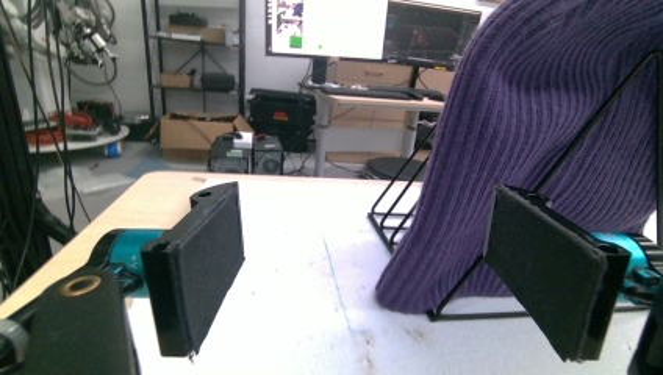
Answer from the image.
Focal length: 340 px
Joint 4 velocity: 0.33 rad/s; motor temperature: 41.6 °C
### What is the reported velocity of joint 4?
The reported velocity of joint 4 is 0.33 rad/s.

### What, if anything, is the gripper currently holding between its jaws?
The gripper is not holding anything between its jaws.

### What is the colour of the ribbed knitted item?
Dark purple

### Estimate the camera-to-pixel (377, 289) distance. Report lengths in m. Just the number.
0.246

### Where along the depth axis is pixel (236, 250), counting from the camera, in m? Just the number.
0.095

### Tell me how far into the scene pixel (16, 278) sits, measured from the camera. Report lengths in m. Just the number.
0.930

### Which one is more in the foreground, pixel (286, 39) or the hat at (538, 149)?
hat at (538, 149)

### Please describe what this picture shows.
The picture shows the open black jaws of a gripper above a light-coloured table, with a purple knitted item draped on a black wire rack and a workspace with monitors and shelving in the background.

